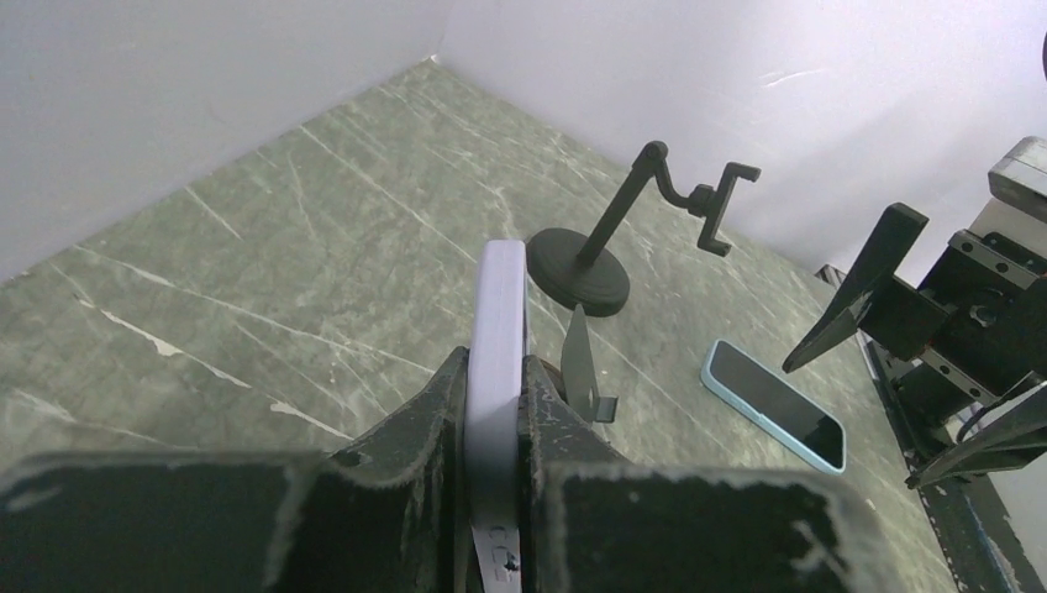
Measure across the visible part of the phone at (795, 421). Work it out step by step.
True size ≈ 15.4 cm
Edges: (707, 356), (845, 458)
Apparent size = sqrt((845 - 707)^2 + (458 - 356)^2) = 172 px
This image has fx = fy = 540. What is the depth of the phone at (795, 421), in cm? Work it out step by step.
Distance = focal length * true size / apparent size = 540 * 15.4 / 172 = 48.3 cm
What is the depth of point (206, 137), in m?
0.405
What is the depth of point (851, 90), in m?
0.712
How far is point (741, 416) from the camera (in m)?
0.487
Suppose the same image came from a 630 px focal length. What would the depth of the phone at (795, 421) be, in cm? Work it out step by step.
Distance = focal length * true size / apparent size = 630 * 15.4 / 172 = 56.4 cm
